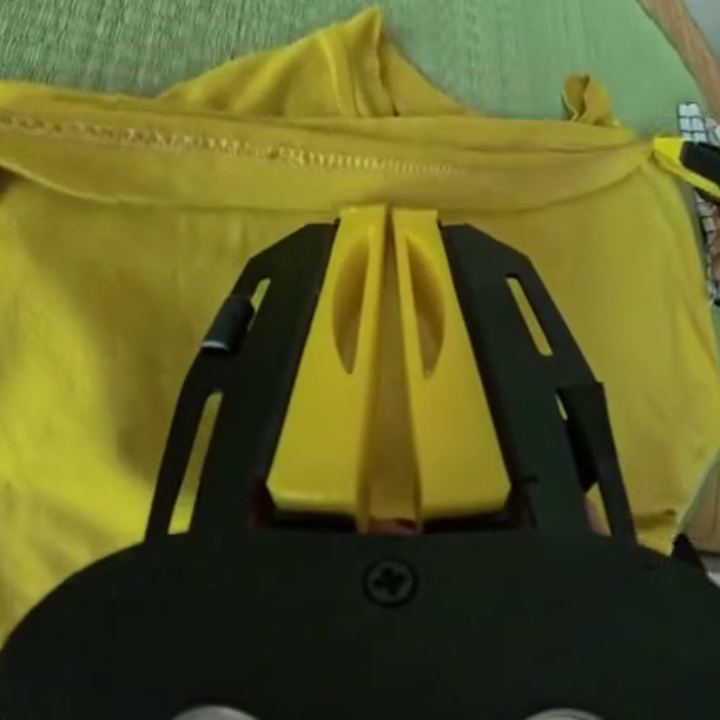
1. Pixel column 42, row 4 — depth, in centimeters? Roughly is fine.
12 cm
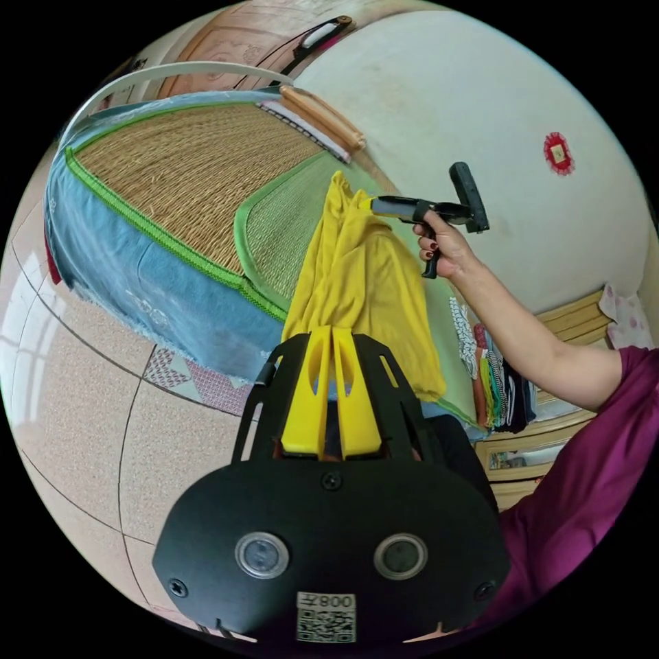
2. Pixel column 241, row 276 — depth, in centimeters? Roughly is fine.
19 cm
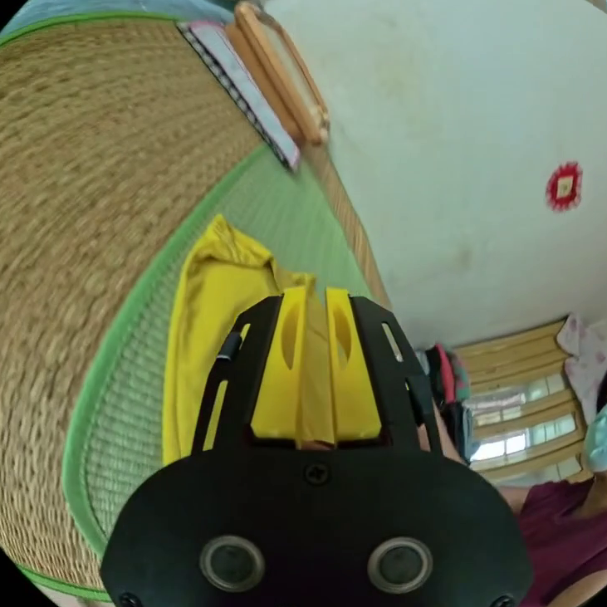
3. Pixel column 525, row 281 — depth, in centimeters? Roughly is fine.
115 cm
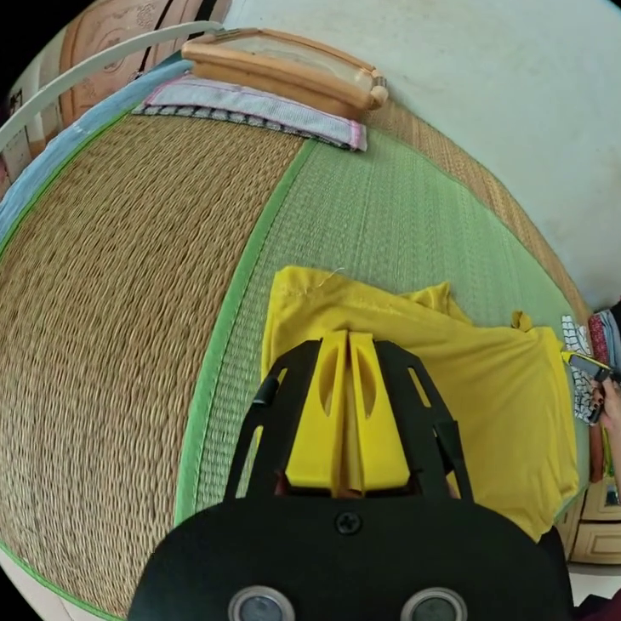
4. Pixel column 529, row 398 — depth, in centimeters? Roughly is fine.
29 cm
